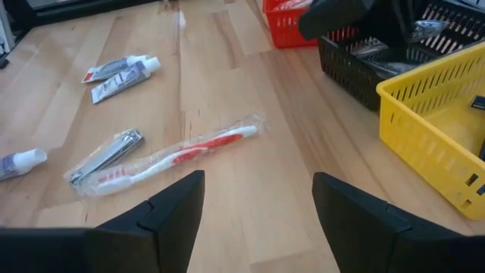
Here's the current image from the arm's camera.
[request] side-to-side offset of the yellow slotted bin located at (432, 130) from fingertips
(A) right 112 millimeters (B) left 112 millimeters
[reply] A
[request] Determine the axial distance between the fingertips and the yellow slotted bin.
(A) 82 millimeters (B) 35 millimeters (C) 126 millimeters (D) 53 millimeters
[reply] D
